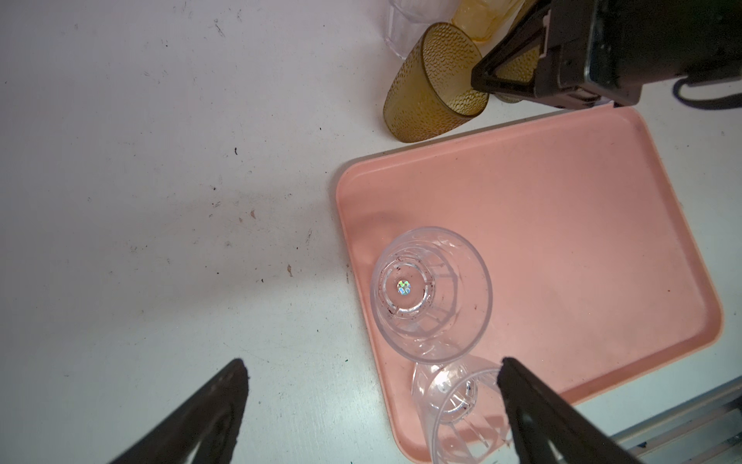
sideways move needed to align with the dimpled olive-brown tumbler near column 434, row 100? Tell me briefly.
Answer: It comes to 49 mm right.
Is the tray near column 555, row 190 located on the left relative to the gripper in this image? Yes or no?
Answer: No.
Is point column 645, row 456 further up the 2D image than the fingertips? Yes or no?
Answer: No.
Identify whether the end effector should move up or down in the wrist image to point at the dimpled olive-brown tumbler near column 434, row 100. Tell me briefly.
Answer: Move the hand up.
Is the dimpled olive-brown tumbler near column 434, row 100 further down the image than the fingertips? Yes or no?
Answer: No.
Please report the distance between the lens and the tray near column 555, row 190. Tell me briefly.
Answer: Around 293 mm.
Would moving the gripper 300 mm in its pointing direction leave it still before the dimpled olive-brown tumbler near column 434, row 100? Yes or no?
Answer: No.
